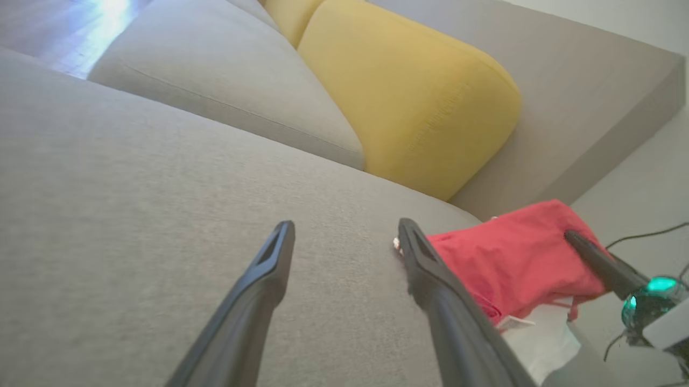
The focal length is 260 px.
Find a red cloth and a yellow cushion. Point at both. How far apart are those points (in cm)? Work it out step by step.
Red cloth: pixel (513, 259), depth ≈ 26.0 cm
Yellow cushion: pixel (427, 97), depth ≈ 61.6 cm
Gap across the image ≈ 31.0 cm
Depth gap = 61.6 − 26.0 = 35.6 cm
Total distance = √(gap across the image² + depth gap²) = √(31.0² + 35.6²) = 47.2 cm
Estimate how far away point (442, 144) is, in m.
0.65
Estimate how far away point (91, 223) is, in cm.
14.5
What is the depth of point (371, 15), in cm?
91.4
